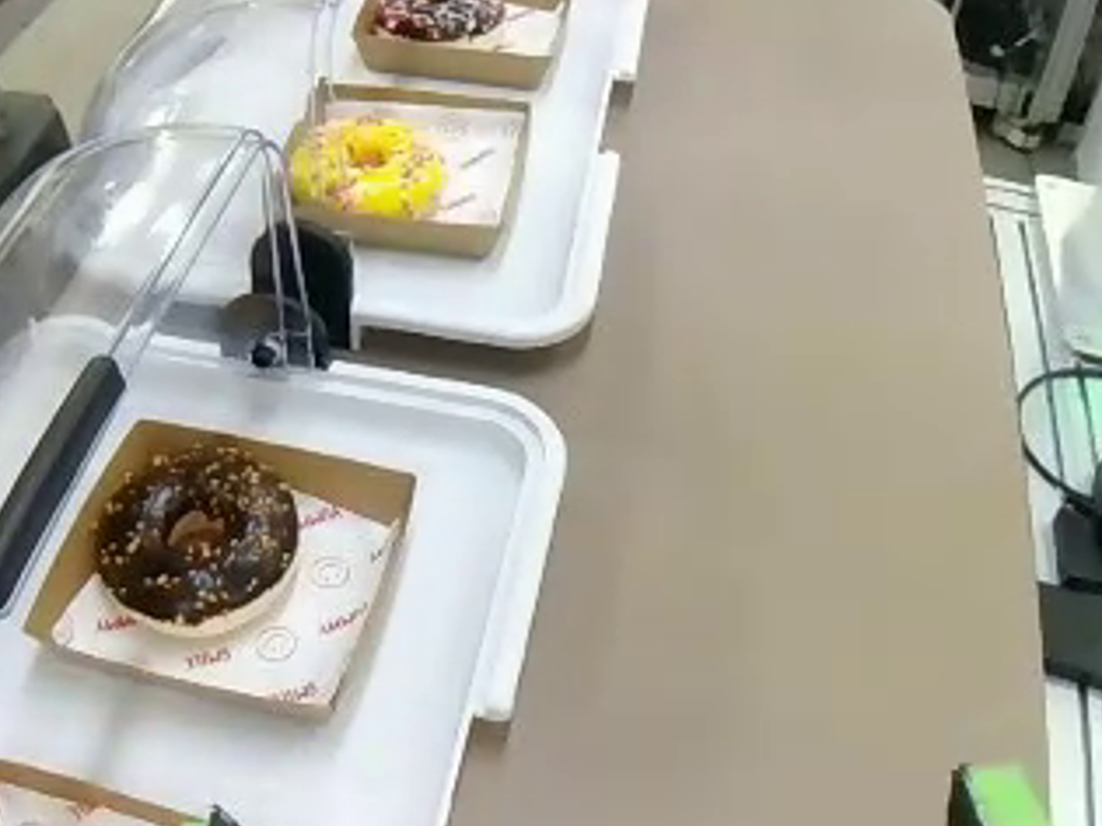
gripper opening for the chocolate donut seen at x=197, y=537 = 88 millimeters
